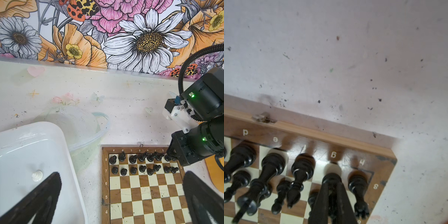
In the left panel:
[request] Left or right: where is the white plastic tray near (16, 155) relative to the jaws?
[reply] Should be left.
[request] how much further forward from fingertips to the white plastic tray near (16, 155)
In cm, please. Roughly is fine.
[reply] The white plastic tray near (16, 155): 16 centimeters.
